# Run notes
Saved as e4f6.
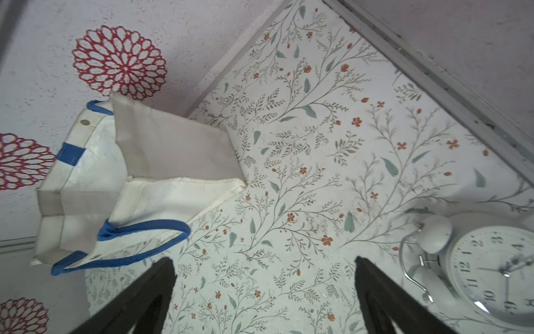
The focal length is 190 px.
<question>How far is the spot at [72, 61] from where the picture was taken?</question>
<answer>I'd say 371 mm.</answer>
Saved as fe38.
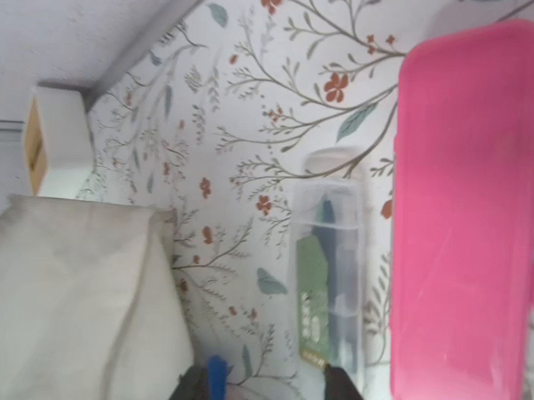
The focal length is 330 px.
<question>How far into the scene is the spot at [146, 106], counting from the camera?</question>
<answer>Roughly 355 mm from the viewpoint.</answer>
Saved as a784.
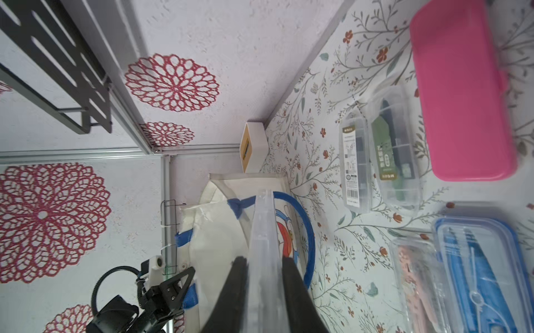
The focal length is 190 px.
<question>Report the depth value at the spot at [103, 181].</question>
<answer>About 708 mm.</answer>
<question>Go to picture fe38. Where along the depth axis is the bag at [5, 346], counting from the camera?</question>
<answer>The depth is 210 mm.</answer>
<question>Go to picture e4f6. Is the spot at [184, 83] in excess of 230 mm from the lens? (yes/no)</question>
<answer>Yes</answer>
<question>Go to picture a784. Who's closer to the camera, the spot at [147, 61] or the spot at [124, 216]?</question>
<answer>The spot at [147, 61] is closer.</answer>
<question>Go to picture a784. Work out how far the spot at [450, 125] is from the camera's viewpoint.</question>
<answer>Estimated at 166 mm.</answer>
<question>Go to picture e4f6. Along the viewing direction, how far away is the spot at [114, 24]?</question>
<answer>Estimated at 360 mm.</answer>
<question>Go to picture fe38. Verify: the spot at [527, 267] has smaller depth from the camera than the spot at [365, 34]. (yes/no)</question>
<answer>Yes</answer>
